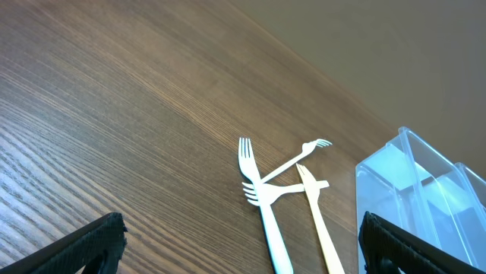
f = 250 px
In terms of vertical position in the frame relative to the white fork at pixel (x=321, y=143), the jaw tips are further down.
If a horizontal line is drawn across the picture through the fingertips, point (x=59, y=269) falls below it.
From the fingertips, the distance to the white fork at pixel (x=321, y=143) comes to 32.7 centimetres.
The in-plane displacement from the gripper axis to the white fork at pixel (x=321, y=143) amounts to 12.6 centimetres to the right and 11.1 centimetres down.
